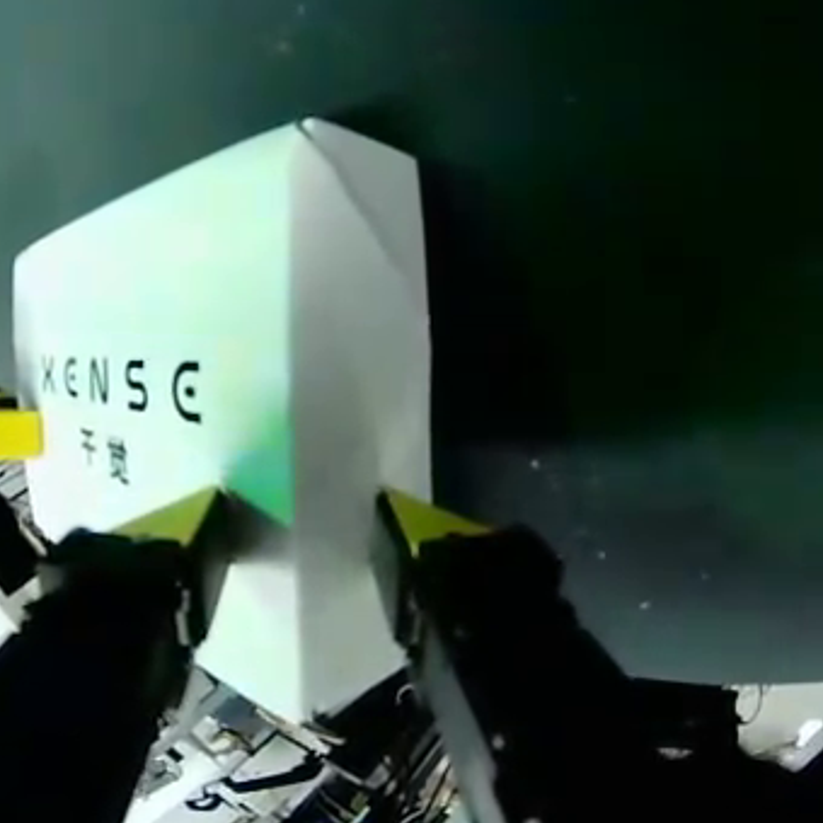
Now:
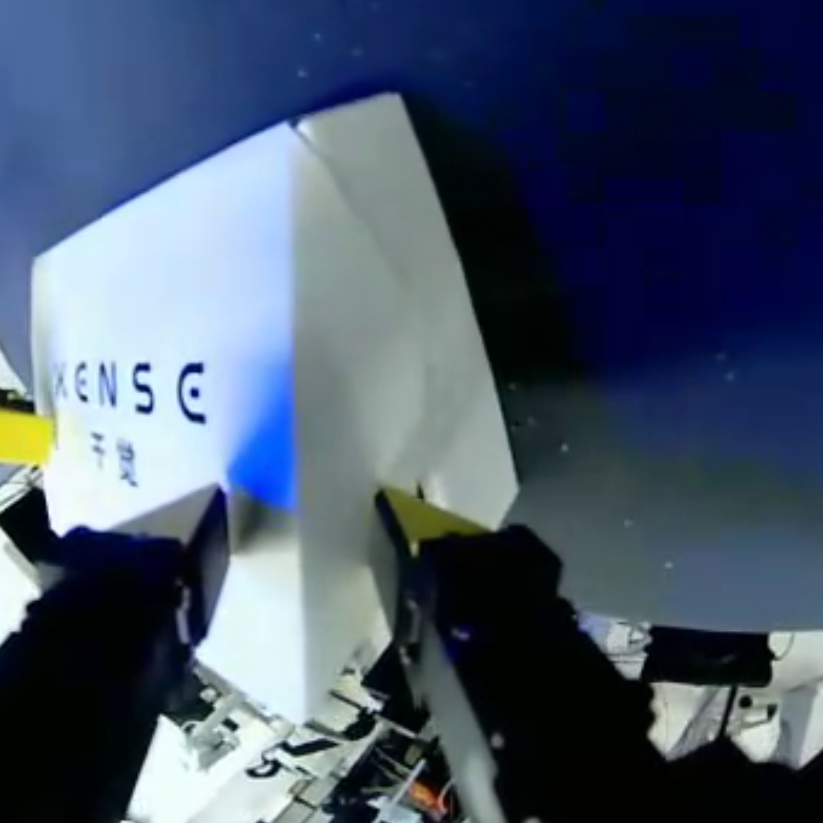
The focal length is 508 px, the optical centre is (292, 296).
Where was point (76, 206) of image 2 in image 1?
[56, 188]
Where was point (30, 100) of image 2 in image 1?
[26, 78]
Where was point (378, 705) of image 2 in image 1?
[326, 749]
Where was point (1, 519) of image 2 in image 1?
out of view
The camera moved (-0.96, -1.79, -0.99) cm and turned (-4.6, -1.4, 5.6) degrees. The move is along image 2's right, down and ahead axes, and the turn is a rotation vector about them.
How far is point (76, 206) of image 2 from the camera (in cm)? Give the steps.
Match in image 1: (56, 188)
Lens distortion: too large to triangulate
Depth ≈ 27.2 cm
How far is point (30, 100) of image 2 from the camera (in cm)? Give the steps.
Match in image 1: (26, 78)
Lens distortion: too large to triangulate
Depth ≈ 25.2 cm
